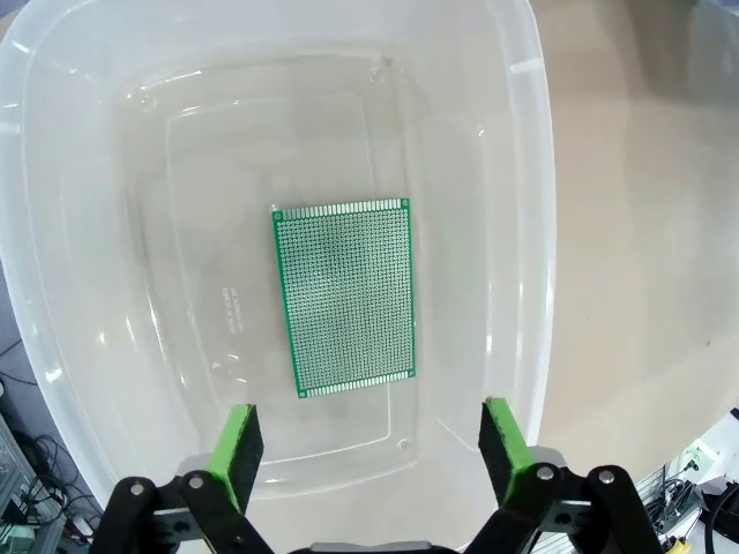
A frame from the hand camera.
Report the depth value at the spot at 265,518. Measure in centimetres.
28.5 cm

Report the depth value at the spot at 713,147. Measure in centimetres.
30.6 cm

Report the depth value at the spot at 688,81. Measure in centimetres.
27.7 cm

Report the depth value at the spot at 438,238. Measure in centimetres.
25.5 cm

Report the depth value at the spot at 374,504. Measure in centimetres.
30.7 cm

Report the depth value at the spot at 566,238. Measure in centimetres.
28.2 cm

